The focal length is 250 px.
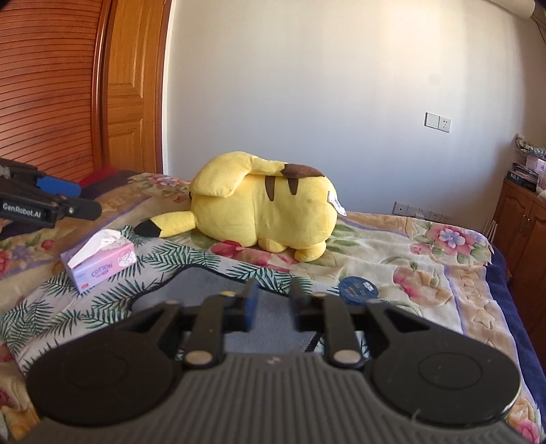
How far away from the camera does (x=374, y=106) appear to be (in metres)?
1.27

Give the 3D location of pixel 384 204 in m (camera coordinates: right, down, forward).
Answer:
(0.689, -0.123, 1.480)

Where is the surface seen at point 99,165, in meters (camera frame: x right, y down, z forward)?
(-0.688, -0.233, 0.803)

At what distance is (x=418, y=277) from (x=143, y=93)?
188.2 cm

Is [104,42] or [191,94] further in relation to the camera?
[191,94]

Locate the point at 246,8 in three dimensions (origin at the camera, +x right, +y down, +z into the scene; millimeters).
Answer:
(-187, -1423, 1201)

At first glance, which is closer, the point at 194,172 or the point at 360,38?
the point at 360,38

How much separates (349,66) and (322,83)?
19.5 cm

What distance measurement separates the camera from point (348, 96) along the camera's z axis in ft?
4.25

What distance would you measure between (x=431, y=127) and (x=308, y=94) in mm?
765

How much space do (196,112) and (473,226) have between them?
2081 mm

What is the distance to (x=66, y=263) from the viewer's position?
36.0 cm

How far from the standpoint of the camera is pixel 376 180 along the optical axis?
4.724 ft

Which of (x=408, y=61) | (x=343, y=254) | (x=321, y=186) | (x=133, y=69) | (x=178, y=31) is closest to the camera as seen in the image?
(x=321, y=186)

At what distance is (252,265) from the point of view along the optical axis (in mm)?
528

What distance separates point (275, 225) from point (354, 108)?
1090 millimetres

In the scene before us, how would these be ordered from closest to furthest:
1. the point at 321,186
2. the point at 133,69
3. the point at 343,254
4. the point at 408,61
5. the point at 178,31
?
the point at 321,186 → the point at 343,254 → the point at 408,61 → the point at 133,69 → the point at 178,31

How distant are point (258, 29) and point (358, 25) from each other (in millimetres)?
620

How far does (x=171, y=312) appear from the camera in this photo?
0.08 metres

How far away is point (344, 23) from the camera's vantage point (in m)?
1.10

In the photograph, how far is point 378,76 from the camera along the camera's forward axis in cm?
118.1

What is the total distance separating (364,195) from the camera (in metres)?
1.50

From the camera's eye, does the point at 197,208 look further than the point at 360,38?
No
